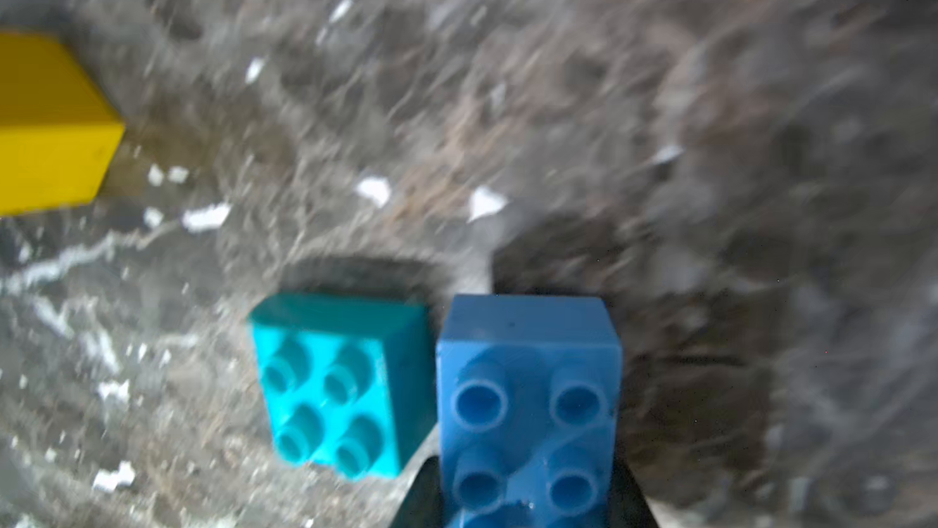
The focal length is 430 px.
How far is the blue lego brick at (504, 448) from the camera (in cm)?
7.8
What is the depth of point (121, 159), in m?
0.127
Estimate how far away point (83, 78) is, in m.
0.122
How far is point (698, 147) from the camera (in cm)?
7.8
